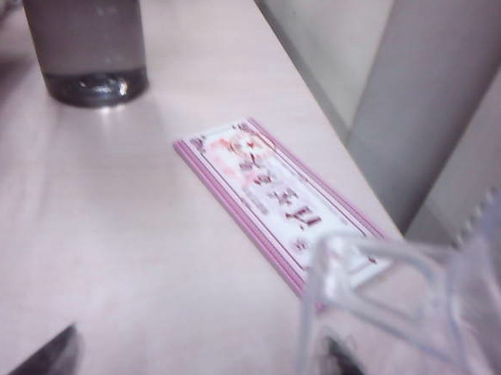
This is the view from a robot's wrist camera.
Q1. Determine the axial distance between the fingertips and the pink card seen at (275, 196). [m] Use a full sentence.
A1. The forward distance from the fingertips along the approach axis to the pink card seen at (275, 196) is 0.120 metres.

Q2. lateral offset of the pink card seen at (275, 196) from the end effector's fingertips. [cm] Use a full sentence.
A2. The side offset from the fingertips to the pink card seen at (275, 196) works out to 3.0 centimetres right.

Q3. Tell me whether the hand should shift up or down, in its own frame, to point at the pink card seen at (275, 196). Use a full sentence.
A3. For pointing at the pink card seen at (275, 196), the required vertical shift in gripper coordinates is down.

